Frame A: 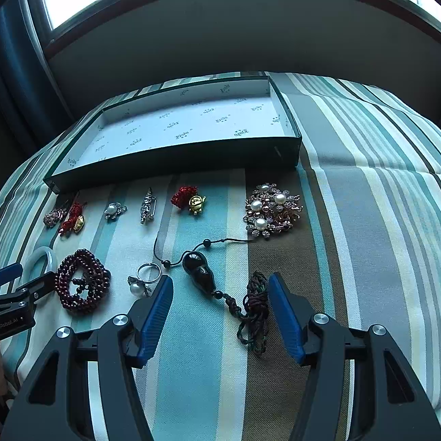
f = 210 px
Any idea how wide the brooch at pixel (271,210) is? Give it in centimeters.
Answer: 4.9 cm
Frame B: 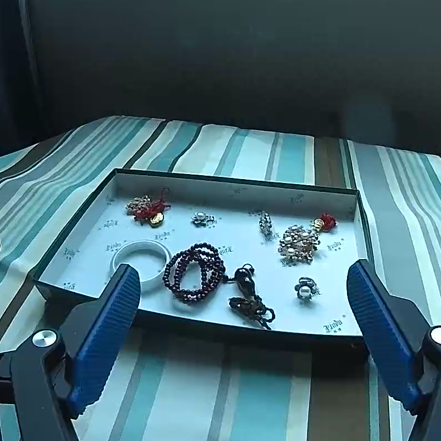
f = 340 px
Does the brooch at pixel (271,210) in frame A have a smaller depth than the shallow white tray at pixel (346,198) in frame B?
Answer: yes
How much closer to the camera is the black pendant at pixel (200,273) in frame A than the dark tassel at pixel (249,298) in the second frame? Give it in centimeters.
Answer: 18.6 cm
